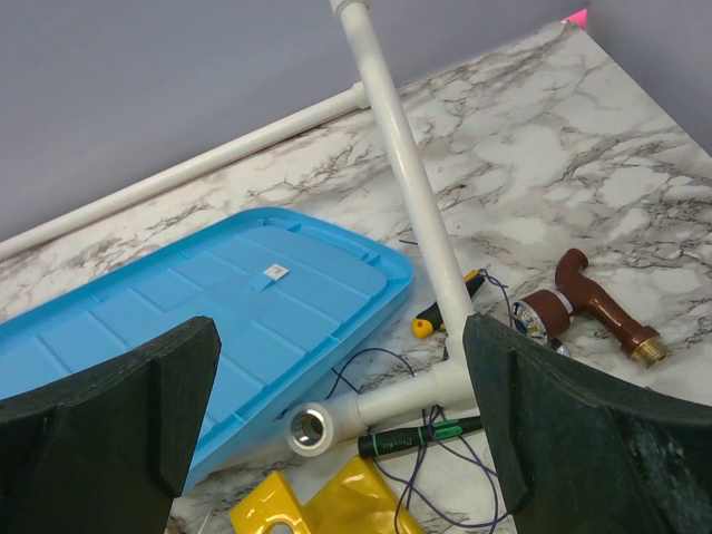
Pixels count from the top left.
### how far away is pixel (66, 252) from the camera in this shot
Answer in millimetres.
648 mm

### Could you check which is nearer to the camera, pixel (593, 268) or pixel (149, 55)?
pixel (593, 268)

### Check whether the distance from the camera to pixel (371, 279) is below 900 mm.
yes

### Along the viewing direction, how far away is pixel (368, 231), in millimetres?
471 mm

### depth of pixel (101, 147)
Answer in millimetres.
594 mm

### What's the camera's distance to pixel (232, 448), in millimetres?
274 mm

### What is the direct line distance between pixel (149, 55) and pixel (232, 448), in millimetres?
467 mm

